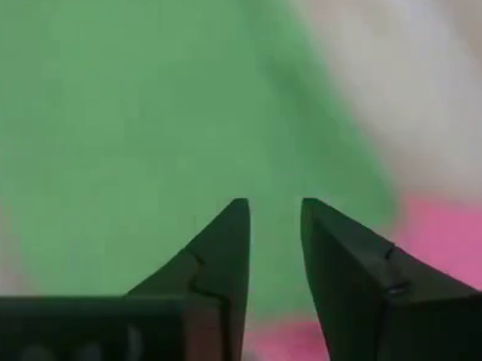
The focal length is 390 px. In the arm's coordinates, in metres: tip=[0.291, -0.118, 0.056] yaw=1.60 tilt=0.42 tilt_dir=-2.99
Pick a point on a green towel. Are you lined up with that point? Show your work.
Green towel: pixel (131, 74)
Going straight down, the gripper lands at: (269, 192)
Error right in the picture ~ -0.064 m
Error up in the picture ~ 0.055 m
Picture right, in the arm's axes = (cos(yaw), sin(yaw)) = (cos(1.60), sin(1.60)) = (-0.029, 1.000)
Picture up, in the arm's axes = (-sin(yaw), cos(yaw)) = (-1.000, -0.029)
Move = error right * picture right + error up * picture up = -0.064 * (-0.029, 1.000) + 0.055 * (-1.000, -0.029) = (-0.053, -0.066) m
Goal = tip + move = (0.291, -0.118) + (-0.053, -0.066) = (0.238, -0.184) m
Distance to move = sqrt((-0.053)**2 + (-0.066)**2) = 0.085 m
Lined up (within 0.02 m)? 0.085 >= 0.02, so no
